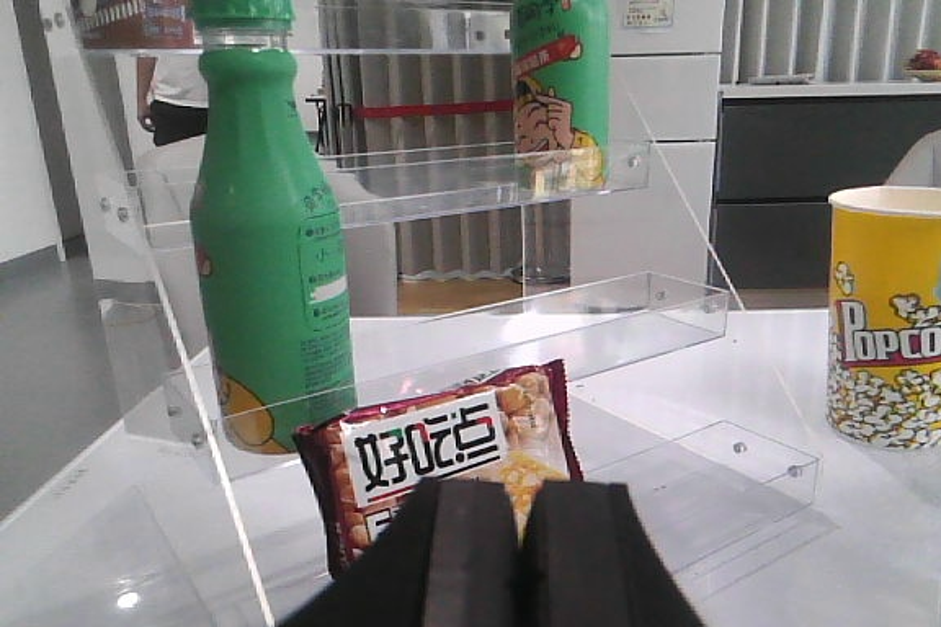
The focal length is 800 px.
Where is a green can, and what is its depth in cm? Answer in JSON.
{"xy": [561, 36], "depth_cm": 50.6}
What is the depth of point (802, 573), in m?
0.45
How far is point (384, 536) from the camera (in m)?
0.09
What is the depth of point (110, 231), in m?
0.43
